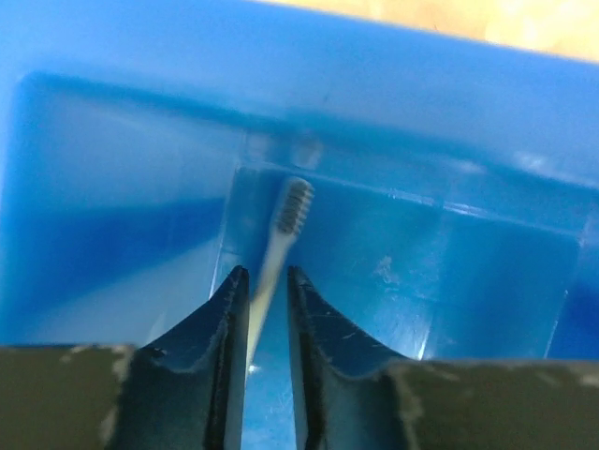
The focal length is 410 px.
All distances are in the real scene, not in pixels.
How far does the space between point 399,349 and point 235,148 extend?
96 millimetres

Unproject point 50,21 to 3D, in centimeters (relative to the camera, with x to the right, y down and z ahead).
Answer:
(-4.3, -3.5, 6.5)

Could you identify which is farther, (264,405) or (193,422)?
(264,405)

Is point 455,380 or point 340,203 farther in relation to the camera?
point 340,203

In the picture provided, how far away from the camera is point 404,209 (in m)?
0.150

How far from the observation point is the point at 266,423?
6.34 inches

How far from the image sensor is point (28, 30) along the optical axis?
2.57 inches

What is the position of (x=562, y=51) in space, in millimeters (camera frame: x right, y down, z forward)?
(90, -60, 145)

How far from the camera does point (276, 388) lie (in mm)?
159

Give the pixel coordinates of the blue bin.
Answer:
(99, 112)

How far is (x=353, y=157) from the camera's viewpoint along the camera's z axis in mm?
147

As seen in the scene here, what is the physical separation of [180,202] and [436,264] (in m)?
0.094

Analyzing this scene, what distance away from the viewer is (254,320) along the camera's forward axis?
156 millimetres

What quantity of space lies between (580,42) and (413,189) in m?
0.074

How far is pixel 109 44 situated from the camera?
6.6cm

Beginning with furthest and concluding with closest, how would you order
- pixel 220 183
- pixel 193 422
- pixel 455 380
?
pixel 220 183, pixel 193 422, pixel 455 380

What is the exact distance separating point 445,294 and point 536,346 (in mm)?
37

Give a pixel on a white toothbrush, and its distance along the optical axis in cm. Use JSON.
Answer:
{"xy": [284, 235], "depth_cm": 15.1}

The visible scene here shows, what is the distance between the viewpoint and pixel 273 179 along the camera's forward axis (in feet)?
0.495
